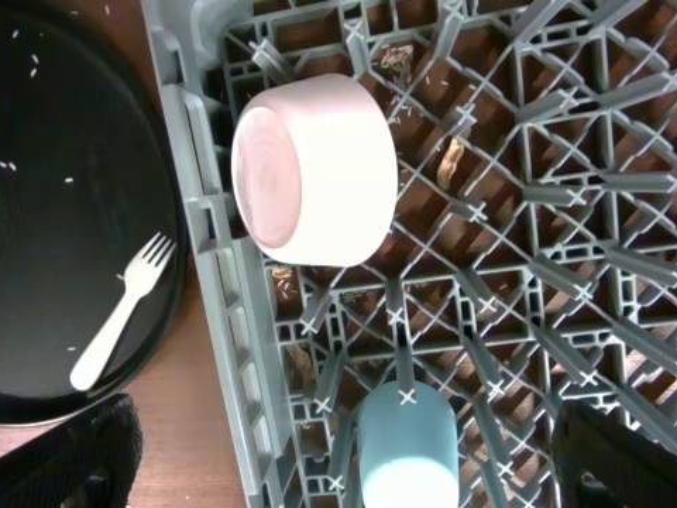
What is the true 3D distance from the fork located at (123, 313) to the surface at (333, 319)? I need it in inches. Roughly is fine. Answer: 7
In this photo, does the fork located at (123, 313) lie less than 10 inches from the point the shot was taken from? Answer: no
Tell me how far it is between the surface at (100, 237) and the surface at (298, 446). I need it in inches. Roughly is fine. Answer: 9
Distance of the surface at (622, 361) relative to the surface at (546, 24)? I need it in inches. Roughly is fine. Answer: 10
